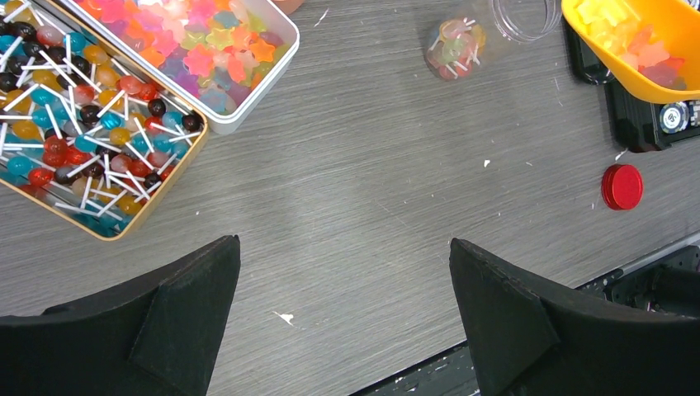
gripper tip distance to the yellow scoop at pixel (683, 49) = 282 millimetres
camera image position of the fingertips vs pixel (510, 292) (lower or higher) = higher
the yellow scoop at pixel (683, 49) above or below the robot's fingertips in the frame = above
